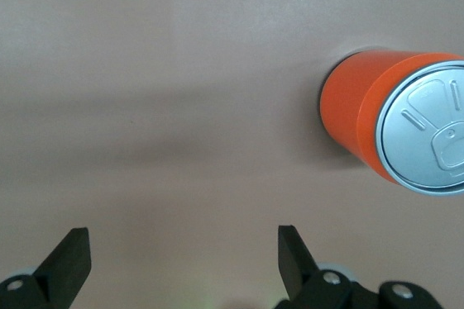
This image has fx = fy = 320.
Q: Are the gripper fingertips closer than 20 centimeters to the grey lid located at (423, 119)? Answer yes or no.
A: No
